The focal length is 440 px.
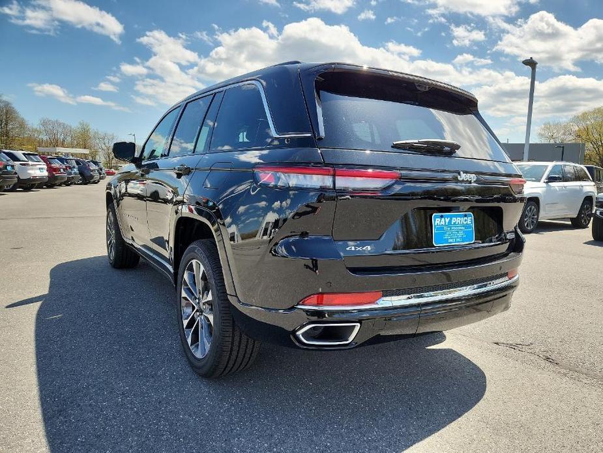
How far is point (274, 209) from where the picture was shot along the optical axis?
6.76 feet

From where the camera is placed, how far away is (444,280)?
228cm

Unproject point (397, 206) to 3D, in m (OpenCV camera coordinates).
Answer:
(0.46, -0.09, 2.11)

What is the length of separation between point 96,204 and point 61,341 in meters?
13.0

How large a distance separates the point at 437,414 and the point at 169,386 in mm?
1520

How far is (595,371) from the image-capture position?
2953mm

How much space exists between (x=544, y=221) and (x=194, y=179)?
1351cm

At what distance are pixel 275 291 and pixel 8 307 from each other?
3.12 metres

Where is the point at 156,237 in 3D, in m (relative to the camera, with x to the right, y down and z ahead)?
(-1.21, 0.09, 3.69)

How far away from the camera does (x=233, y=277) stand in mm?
2334

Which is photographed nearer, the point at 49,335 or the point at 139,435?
the point at 139,435

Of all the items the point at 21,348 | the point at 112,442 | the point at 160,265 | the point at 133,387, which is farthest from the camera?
the point at 160,265

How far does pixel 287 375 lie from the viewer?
276 centimetres

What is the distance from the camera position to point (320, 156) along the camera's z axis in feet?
6.64

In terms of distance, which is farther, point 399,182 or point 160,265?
point 160,265

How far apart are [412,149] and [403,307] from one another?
80 cm

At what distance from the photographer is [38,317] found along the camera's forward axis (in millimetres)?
3691

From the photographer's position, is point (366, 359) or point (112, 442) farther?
point (366, 359)

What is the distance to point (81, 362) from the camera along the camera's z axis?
288cm

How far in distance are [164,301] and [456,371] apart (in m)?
2.65

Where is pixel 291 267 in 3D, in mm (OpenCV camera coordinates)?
(-47, 188, 2020)

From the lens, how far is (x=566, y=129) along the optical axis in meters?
56.9

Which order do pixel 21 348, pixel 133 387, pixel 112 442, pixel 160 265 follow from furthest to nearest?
pixel 160 265 > pixel 21 348 > pixel 133 387 > pixel 112 442
